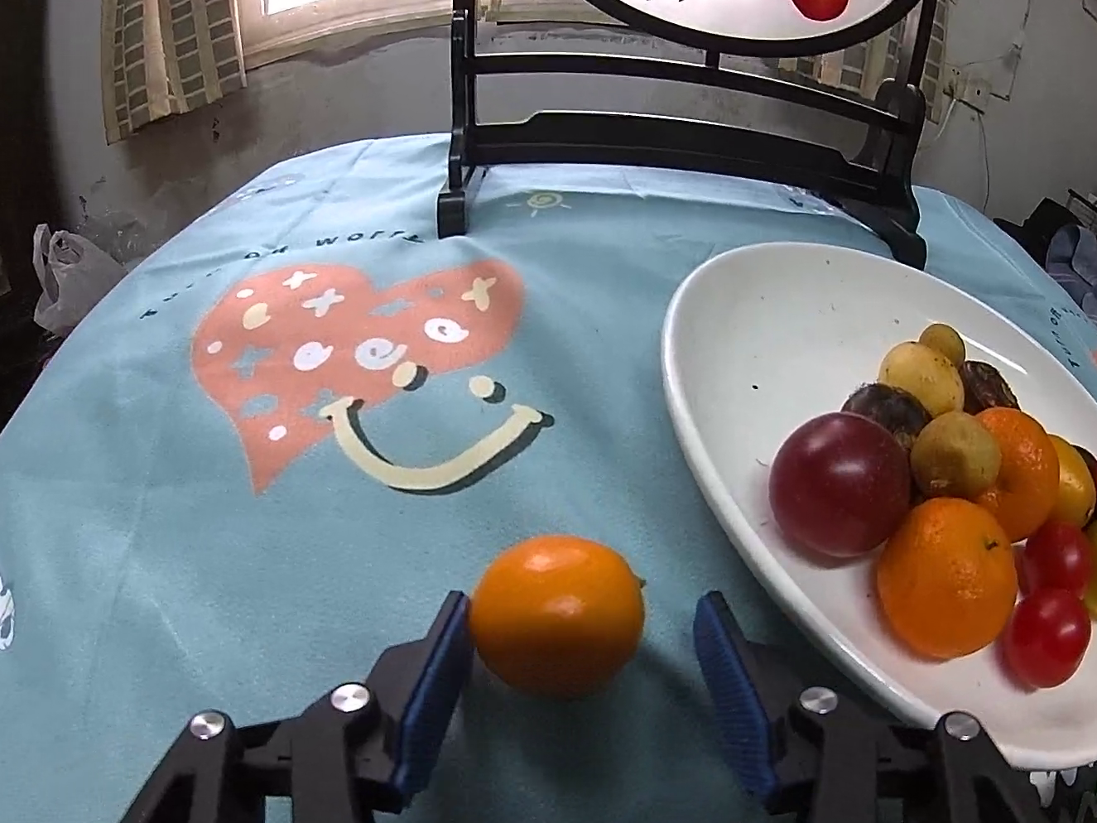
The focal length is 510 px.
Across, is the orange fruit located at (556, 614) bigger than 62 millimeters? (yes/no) no
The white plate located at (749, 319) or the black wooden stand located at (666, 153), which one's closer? white plate
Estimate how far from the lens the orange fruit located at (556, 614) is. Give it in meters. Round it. 0.10
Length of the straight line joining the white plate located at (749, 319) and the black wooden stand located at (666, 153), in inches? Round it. 8
